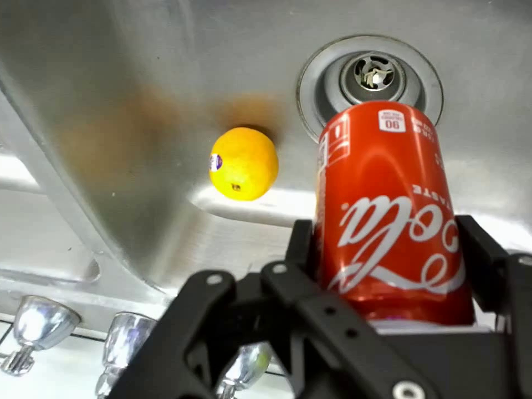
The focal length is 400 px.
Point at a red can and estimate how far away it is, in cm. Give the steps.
Location: (381, 165)
Edges: (315, 233), (451, 206)
Apparent size = √((451 − 315)² + (233 − 206)²) = 139 px
Actual size ≈ 5.0 cm
Depth = focal length × actual size / apparent size = 400 × 5.0 / 139 = 14.4 cm
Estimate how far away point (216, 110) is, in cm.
34.6
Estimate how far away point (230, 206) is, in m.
0.40
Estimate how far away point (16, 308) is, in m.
0.43
